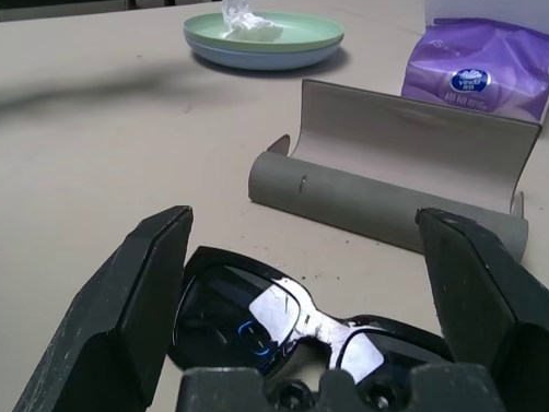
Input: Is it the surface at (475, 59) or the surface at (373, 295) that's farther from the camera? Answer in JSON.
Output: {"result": "surface at (475, 59)"}
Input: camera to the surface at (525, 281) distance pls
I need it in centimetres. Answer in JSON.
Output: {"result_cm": 8.6}
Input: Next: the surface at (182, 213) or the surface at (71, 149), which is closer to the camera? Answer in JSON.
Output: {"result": "surface at (182, 213)"}
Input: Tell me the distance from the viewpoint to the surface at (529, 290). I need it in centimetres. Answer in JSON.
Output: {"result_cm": 8.3}
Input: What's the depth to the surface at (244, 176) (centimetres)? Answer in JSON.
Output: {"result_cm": 28.5}
